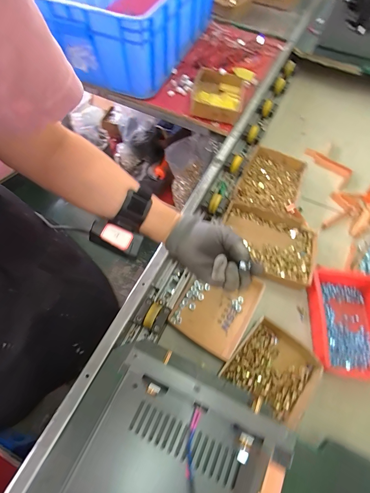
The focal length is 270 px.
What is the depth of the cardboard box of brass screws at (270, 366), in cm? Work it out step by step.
Opposite edges: (238, 346), (309, 400)
Actual span ~ 16.0 cm
Apparent span = sqrt((309 - 238)**2 + (400 - 346)**2) = 89 px
Depth = focal length * actual span / apparent span = 270 * 16.0 / 89 = 48.5 cm
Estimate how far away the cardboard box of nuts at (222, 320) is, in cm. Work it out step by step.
Opposite edges: (258, 279), (211, 354)
Actual span ~ 18.3 cm
Apparent span = sqrt((258 - 211)**2 + (354 - 279)**2) = 89 px
Depth = focal length * actual span / apparent span = 270 * 18.3 / 89 = 55.5 cm
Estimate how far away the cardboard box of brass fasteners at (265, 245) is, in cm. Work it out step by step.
Opposite edges: (223, 220), (314, 253)
Actual span ~ 22.2 cm
Apparent span = sqrt((314 - 223)**2 + (253 - 220)**2) = 97 px
Depth = focal length * actual span / apparent span = 270 * 22.2 / 97 = 61.8 cm
